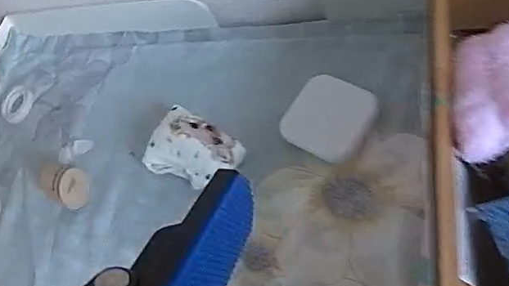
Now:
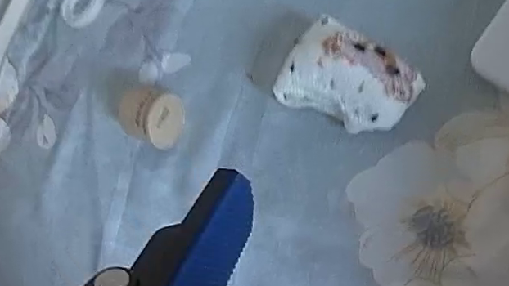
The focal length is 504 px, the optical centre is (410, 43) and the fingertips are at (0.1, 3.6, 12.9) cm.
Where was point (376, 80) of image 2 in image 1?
[206, 149]
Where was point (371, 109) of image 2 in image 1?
[205, 171]
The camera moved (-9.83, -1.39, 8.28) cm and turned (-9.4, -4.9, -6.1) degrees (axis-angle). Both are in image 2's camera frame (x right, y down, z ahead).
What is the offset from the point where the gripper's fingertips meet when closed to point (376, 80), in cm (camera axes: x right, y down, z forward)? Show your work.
Match in image 1: (206, 149)
Lens distortion: too large to triangulate
Depth ≈ 25.1 cm
Right of the camera = (x − centre x) × depth / focal length = (376 − 410) × 25.1 / 504 = -1.7 cm
Down from the camera = (y − centre y) × depth / focal length = (80 − 43) × 25.1 / 504 = 1.8 cm
From the fingertips = (right, down, depth) − fingertips = (-1.7, 1.8, 25.1) − (0.1, 3.6, 12.9) = (-1.8, -1.8, 12.2) cm
Between the fingers? no
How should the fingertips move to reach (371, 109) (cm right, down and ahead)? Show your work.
Match in image 1: (205, 171)
Lens distortion: too large to triangulate
Depth ≈ 25.4 cm
Right of the camera = (x − centre x) × depth / focal length = (371 − 410) × 25.4 / 504 = -2.0 cm
Down from the camera = (y − centre y) × depth / focal length = (109 − 43) × 25.4 / 504 = 3.3 cm
From the fingertips = (right, down, depth) − fingertips = (-2.0, 3.3, 25.4) − (0.1, 3.6, 12.9) = (-2.1, -0.3, 12.5) cm
Between the fingers? no
